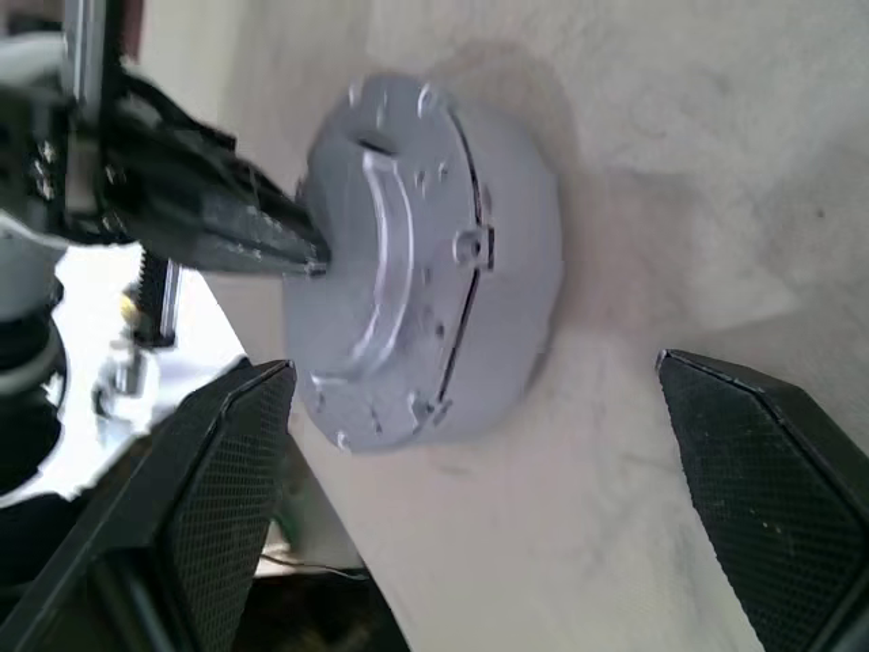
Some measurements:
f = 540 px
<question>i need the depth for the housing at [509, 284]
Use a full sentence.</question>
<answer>The distance from the camera to the housing at [509, 284] is 10.6 centimetres.</answer>
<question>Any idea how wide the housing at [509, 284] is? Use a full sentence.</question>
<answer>To grasp the housing at [509, 284], the gripper must open about 5.4 centimetres.</answer>
